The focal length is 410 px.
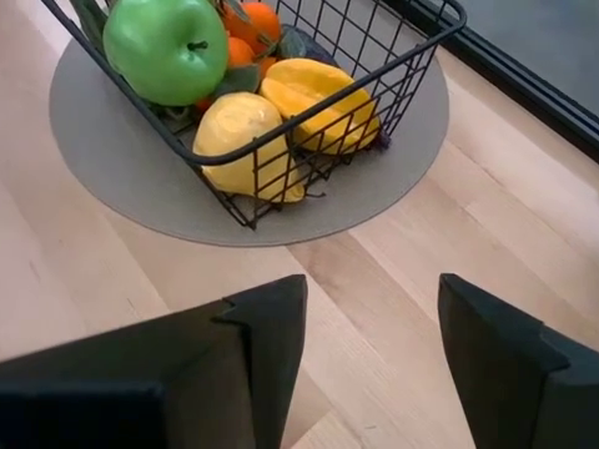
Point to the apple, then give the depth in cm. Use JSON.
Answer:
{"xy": [166, 49], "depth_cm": 27.6}

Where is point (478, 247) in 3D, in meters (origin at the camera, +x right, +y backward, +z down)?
(0.141, -0.306, 0.018)

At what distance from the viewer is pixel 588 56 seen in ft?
5.176

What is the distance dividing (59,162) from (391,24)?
1.163 feet

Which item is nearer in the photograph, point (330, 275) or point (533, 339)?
point (533, 339)

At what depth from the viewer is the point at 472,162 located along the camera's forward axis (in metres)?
0.348

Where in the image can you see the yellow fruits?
(302, 105)

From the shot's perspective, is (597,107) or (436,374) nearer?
(436,374)

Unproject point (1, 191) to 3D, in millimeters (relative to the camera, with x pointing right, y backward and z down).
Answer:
(-225, -329, -25)

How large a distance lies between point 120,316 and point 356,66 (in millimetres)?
301

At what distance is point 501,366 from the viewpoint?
0.070m

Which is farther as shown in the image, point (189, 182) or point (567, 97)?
point (567, 97)

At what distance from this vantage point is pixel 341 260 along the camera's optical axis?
304 mm

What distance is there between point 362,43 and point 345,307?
285 mm

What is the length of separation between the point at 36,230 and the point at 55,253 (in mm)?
26

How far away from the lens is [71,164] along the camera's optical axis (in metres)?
0.342

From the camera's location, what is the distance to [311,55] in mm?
356

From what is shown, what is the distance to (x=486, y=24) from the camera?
1.655 metres

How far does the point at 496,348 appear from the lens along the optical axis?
0.236 feet
